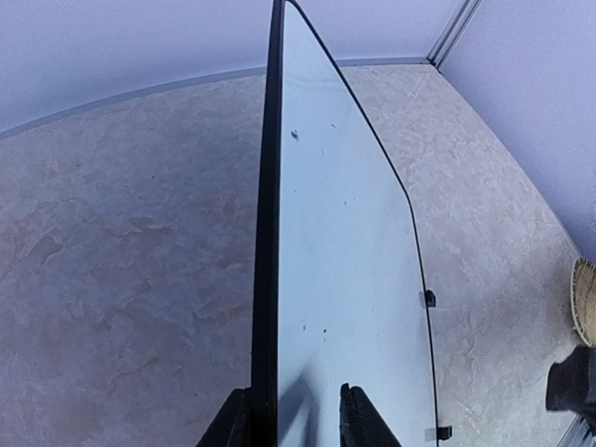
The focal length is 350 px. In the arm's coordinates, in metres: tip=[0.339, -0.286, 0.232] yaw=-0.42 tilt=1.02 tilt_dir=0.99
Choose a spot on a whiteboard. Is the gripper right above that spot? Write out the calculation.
Whiteboard: pixel (351, 269)
Going straight down, the gripper lands at: (296, 402)
Offset right in the picture ≈ 0.040 m
Offset up in the picture ≈ 0.066 m
Picture right, in the arm's axes = (cos(yaw), sin(yaw)) = (cos(-0.42), sin(-0.42)) = (0.913, -0.408)
Picture up, in the arm's axes = (-sin(yaw), cos(yaw)) = (0.408, 0.913)
Move = offset right × picture right + offset up × picture up = 0.040 × (0.913, -0.408) + 0.066 × (0.408, 0.913) = (0.063, 0.044) m
New position = tip + move = (0.339, -0.286) + (0.063, 0.044) = (0.402, -0.242) m
Length of the move = √(0.063² + 0.044²) = 0.077 m
Lined up (within 0.02 m)? 0.077 ≥ 0.02, so no
